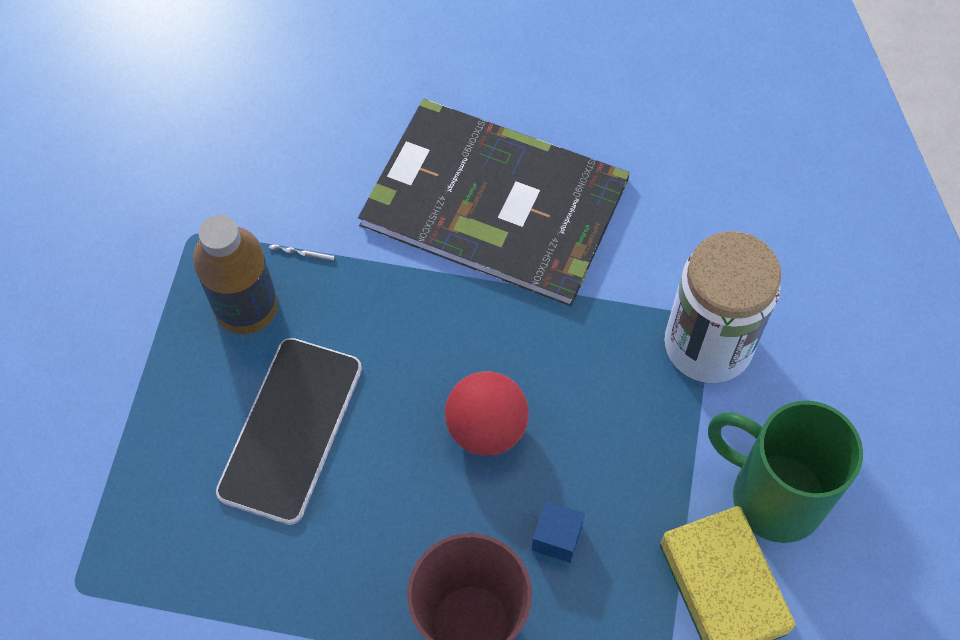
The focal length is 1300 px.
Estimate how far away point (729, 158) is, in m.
1.175
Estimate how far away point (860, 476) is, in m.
1.042
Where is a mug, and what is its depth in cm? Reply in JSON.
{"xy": [799, 459], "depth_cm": 104.0}
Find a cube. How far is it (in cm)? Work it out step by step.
Pixel: (557, 531)
Endpoints: (550, 555), (565, 507)
Size in the image = sqrt((565 - 550)**2 + (555 - 507)**2) = 50 px
Actual size ~ 3.8 cm
Distance = focal length * actual size / size in the image = 1300 * 3.8 / 50 = 98.8 cm
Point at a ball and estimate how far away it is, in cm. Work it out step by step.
Pixel: (486, 413)
Endpoints: (457, 443), (515, 384)
Size in the image = sqrt((515 - 457)**2 + (443 - 384)**2) = 83 px
Actual size ~ 6.5 cm
Distance = focal length * actual size / size in the image = 1300 * 6.5 / 83 = 101.8 cm
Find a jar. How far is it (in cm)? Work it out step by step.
Pixel: (722, 306)
Endpoints: (676, 293), (768, 320)
Size in the image = sqrt((768 - 676)**2 + (320 - 293)**2) = 96 px
Actual size ~ 7.2 cm
Distance = focal length * actual size / size in the image = 1300 * 7.2 / 96 = 97.5 cm
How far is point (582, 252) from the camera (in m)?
1.117
